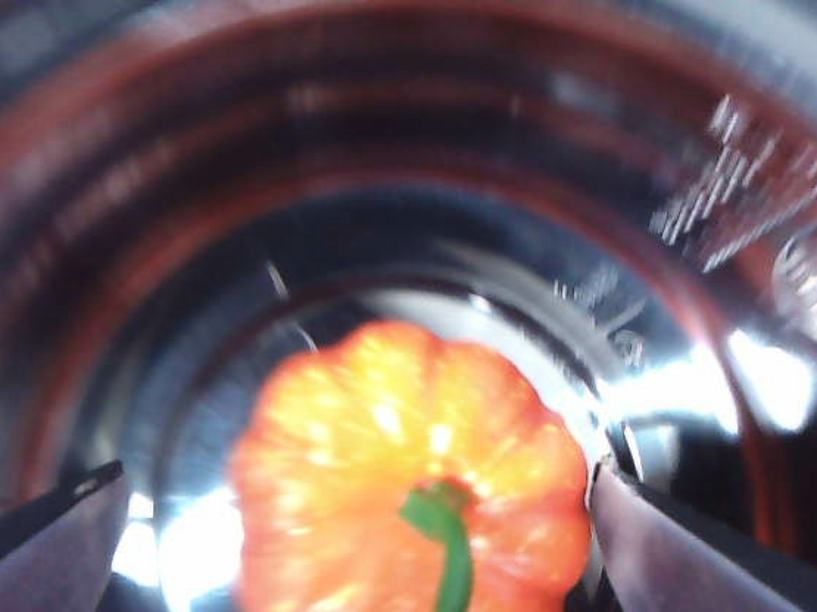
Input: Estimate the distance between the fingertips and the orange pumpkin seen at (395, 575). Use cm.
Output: Approximately 2.7 centimeters.
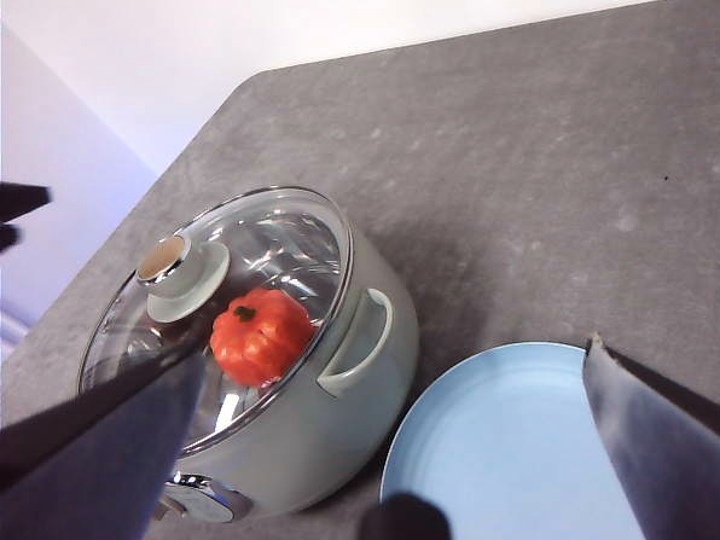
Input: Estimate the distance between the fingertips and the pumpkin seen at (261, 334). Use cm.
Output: Approximately 30.5 centimeters.
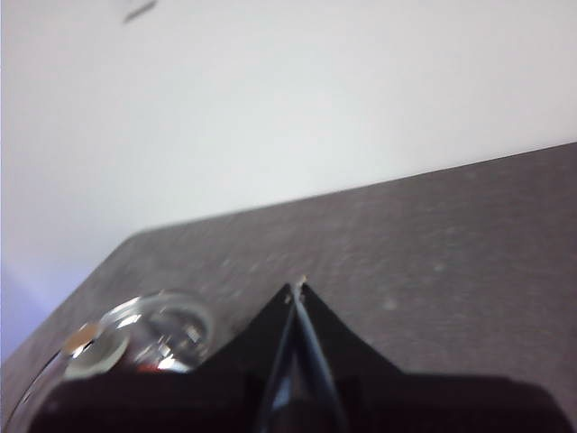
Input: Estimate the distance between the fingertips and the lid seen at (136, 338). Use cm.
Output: Approximately 43.9 centimeters.
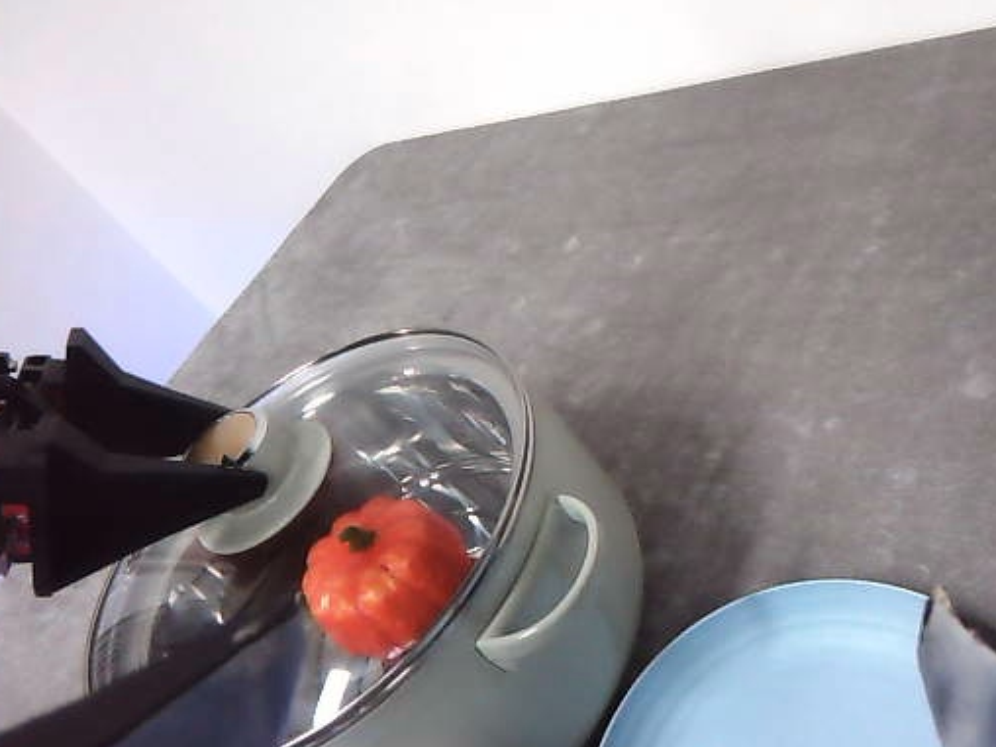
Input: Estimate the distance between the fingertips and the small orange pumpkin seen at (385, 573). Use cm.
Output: Approximately 30.3 centimeters.
